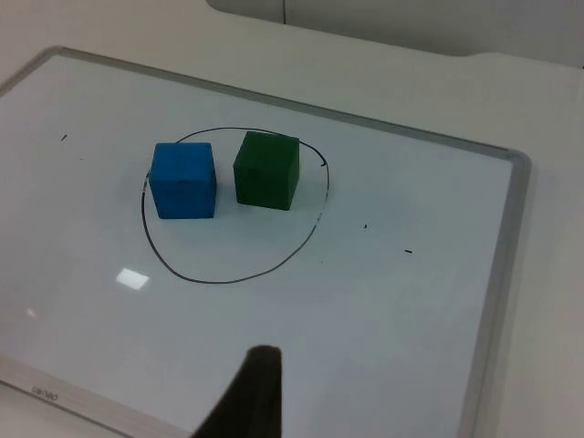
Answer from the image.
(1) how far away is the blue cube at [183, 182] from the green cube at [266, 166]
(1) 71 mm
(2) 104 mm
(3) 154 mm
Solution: 1
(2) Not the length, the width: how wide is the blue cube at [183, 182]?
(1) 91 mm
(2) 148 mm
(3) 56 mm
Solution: 3
